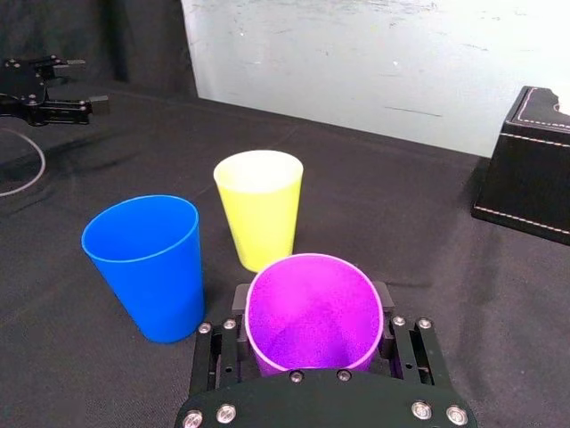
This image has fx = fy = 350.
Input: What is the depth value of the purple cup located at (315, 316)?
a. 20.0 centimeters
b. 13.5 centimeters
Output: a
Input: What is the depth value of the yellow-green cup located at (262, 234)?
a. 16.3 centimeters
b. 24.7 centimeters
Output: b
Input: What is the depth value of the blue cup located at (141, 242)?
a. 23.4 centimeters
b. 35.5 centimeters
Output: a
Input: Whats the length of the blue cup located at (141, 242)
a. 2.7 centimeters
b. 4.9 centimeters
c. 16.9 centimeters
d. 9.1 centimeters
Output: d
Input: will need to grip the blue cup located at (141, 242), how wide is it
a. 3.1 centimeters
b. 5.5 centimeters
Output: b
